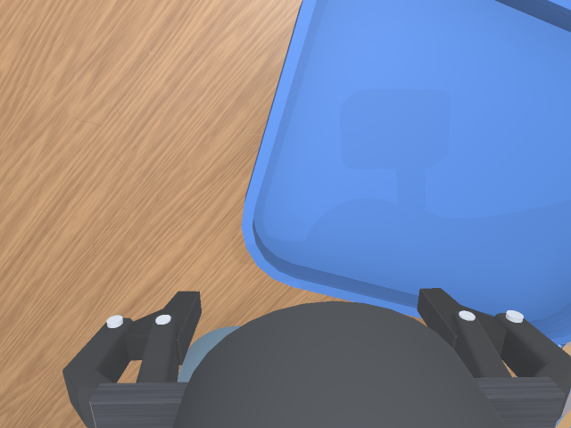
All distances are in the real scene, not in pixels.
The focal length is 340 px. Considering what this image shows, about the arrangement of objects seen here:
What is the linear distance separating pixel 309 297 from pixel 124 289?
4.76 inches

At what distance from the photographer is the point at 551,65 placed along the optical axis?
0.19 meters

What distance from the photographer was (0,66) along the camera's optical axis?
0.18 meters

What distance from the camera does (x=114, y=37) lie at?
0.18 m

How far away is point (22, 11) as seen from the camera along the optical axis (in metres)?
0.17

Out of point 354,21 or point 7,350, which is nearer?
point 354,21

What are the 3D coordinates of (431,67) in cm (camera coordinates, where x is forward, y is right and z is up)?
(19.0, 8.1, 8.1)

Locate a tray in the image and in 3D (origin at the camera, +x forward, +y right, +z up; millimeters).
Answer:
[421, 157], at (206, 81, 34)

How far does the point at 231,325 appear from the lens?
236 mm

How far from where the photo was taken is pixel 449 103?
0.20 metres

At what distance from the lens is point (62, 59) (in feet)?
0.59

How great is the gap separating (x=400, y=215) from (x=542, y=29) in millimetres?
126

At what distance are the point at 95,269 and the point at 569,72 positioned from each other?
0.31 m

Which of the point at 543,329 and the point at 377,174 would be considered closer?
the point at 377,174

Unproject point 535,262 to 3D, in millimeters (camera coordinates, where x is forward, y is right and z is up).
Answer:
(234, 170, -33)

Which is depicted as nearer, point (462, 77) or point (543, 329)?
point (462, 77)

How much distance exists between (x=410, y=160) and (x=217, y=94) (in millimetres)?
119

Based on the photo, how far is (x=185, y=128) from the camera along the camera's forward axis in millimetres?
194
